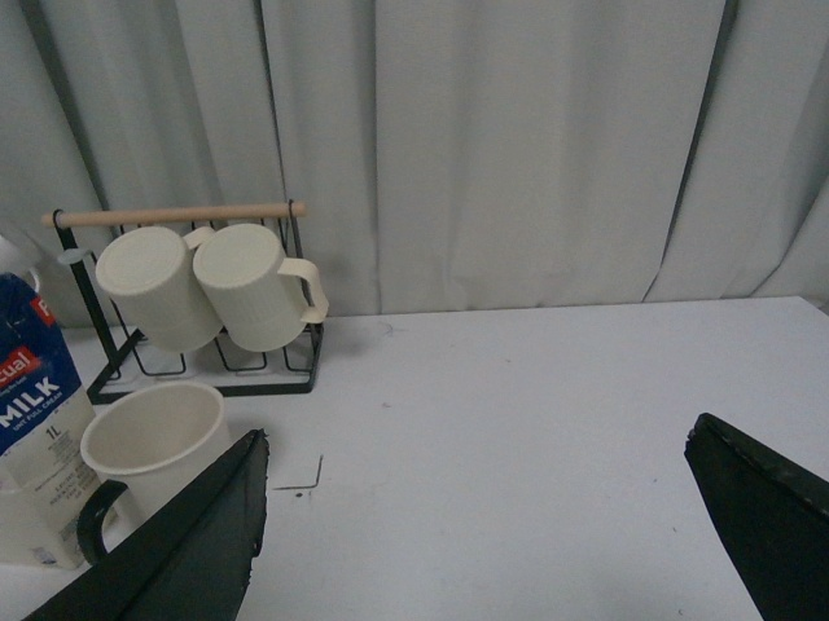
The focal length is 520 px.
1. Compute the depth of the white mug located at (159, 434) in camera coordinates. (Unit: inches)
15.9 in.
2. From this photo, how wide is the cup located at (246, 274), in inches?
Roughly 3.4 in.
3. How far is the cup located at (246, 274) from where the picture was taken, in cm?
The cup located at (246, 274) sits about 42.1 cm away.
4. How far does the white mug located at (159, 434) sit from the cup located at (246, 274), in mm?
Around 143 mm, point to point.
